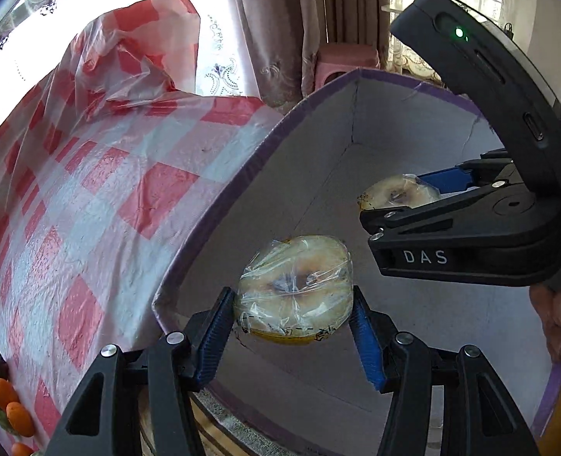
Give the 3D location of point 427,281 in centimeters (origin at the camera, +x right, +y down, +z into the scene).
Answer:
(14.4, 5.3, 19.9)

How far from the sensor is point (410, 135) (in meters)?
0.253

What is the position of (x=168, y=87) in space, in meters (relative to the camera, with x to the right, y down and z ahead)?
(-0.135, -0.167, 0.226)

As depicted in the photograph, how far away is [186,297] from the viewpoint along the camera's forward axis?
0.418 ft

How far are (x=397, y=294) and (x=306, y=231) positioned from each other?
0.113m

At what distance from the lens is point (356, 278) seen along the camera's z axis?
8.44 inches

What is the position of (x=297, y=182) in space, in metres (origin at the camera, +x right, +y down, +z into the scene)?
(0.015, -0.042, 0.220)

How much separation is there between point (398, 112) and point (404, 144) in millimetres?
46

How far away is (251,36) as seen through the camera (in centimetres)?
72.8

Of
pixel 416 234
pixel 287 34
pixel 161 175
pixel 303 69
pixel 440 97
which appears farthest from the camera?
pixel 303 69

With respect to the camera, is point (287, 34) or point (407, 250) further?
point (287, 34)

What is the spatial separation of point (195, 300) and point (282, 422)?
0.284ft

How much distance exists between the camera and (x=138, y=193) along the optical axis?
16.2cm

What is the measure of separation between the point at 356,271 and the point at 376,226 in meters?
0.090

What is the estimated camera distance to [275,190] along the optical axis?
19.1 centimetres

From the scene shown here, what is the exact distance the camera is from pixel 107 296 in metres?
0.120

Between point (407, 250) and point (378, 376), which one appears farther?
point (407, 250)

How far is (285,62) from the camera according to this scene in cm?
84.2

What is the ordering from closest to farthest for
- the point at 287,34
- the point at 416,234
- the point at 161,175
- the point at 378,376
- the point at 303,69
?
the point at 378,376 < the point at 416,234 < the point at 161,175 < the point at 287,34 < the point at 303,69

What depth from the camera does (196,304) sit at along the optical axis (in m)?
0.138

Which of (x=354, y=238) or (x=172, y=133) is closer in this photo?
(x=172, y=133)

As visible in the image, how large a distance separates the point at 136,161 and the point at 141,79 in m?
0.127

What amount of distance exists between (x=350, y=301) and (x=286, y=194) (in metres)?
0.128
